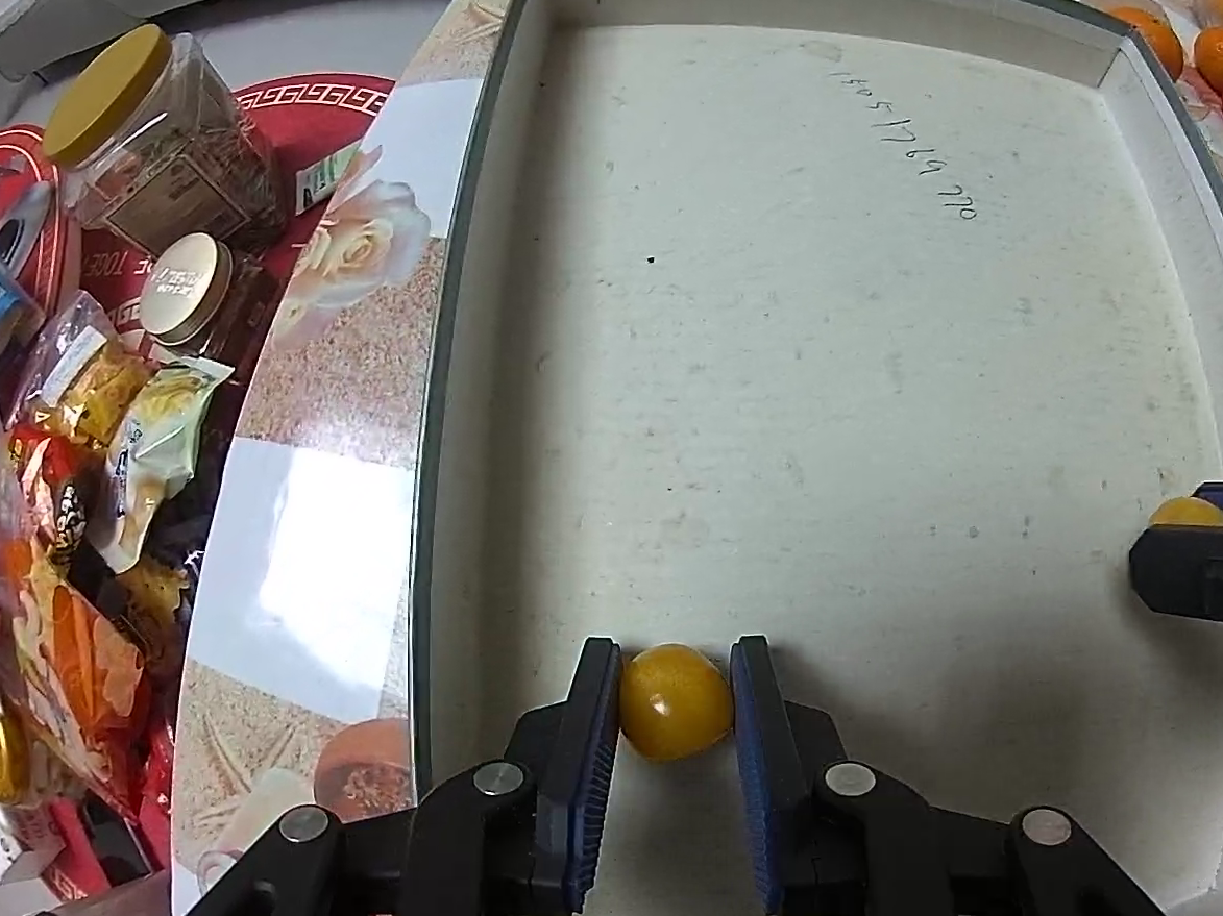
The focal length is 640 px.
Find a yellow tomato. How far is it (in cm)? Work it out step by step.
Location: (673, 702)
Endpoints: (663, 644), (686, 759)
Size in the image = √((686 - 663)² + (759 - 644)²) = 117 px
True size ≈ 2.1 cm
Distance from the camera = focal length · true size / size in the image = 640 · 2.1 / 117 = 11.5 cm
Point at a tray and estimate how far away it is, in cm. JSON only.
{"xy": [504, 124], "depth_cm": 14.2}
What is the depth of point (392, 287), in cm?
15.3
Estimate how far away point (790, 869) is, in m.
0.067
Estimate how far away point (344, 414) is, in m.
0.146
